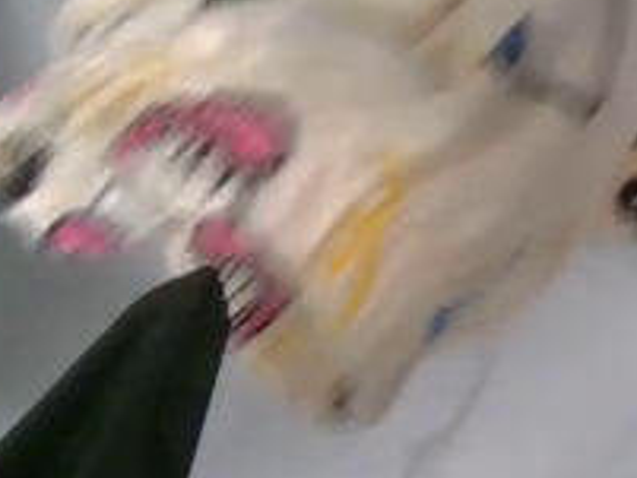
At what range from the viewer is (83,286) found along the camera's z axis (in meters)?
0.633

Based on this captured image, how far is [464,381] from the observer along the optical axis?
679 mm

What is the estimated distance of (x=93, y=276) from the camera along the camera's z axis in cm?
63.6

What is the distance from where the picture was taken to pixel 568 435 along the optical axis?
0.696 metres

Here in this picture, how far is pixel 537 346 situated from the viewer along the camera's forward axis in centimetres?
68.4

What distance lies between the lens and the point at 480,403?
681 millimetres

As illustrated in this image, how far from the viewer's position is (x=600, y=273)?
27.16 inches

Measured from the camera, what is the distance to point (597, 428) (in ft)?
2.295
